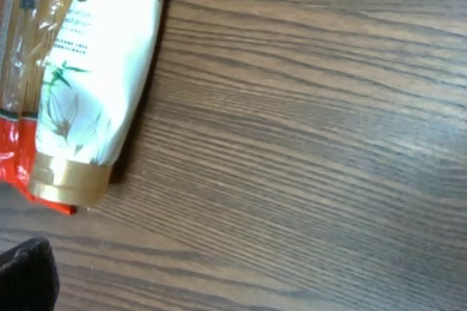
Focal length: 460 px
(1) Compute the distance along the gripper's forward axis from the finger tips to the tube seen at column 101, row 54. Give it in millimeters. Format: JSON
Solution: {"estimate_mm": 202}
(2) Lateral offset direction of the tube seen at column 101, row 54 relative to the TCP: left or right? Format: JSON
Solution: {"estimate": "left"}
